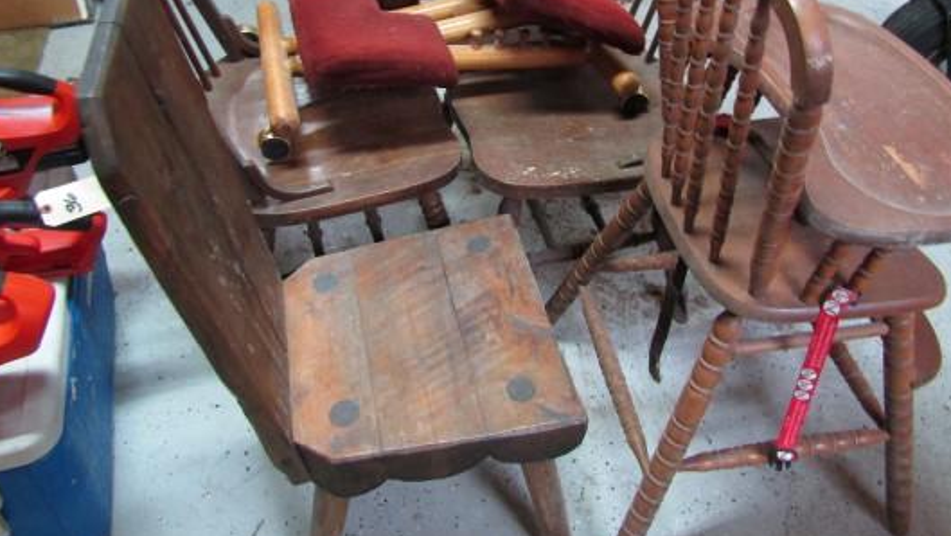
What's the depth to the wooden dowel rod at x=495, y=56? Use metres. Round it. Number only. 1.7
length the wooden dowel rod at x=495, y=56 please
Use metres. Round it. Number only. 0.5
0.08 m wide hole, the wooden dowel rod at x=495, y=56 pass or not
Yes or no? Yes.
